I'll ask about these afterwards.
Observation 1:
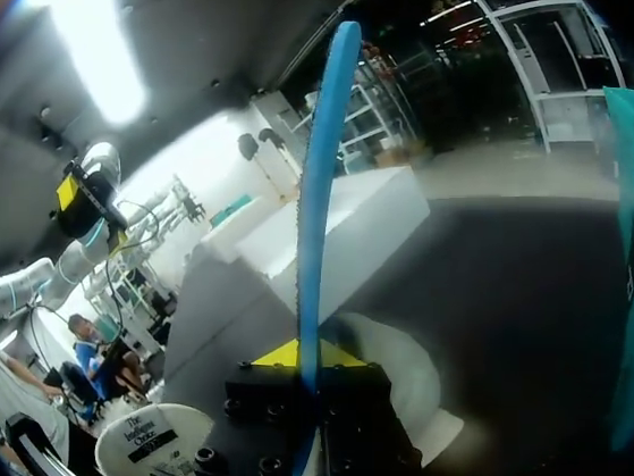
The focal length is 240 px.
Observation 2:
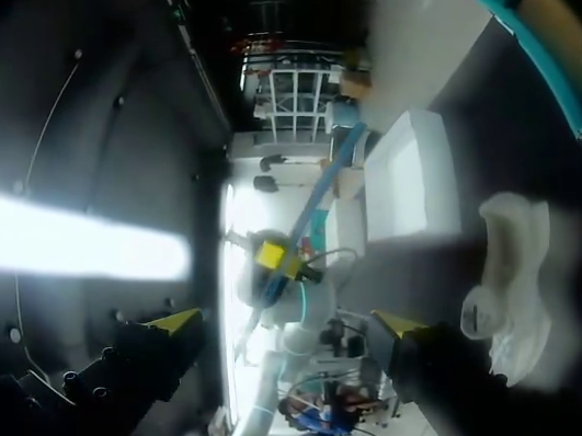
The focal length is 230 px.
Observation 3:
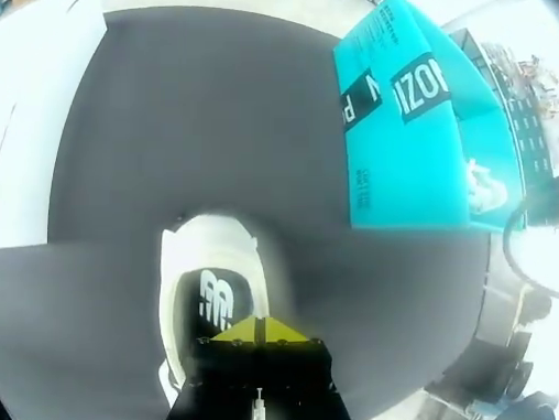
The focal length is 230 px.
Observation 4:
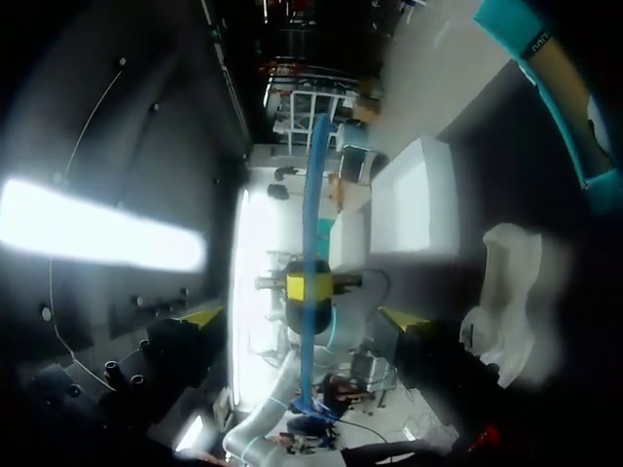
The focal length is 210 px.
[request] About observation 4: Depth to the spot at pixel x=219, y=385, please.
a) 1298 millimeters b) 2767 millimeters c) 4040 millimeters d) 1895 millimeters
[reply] c)
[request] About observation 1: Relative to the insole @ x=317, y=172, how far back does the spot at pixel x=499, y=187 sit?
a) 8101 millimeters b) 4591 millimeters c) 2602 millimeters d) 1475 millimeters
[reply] d)
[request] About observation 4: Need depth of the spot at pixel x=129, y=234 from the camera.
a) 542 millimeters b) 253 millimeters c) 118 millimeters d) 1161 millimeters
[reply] d)
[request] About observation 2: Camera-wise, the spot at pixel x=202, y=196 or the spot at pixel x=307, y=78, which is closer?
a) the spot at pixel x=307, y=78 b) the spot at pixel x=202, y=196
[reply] a)
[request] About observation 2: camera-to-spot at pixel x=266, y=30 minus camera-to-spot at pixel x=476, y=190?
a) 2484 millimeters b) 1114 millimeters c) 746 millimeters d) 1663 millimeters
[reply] a)
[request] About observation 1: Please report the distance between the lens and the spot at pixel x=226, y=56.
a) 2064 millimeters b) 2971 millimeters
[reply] b)
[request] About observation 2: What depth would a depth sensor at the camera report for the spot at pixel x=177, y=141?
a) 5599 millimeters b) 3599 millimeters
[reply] b)
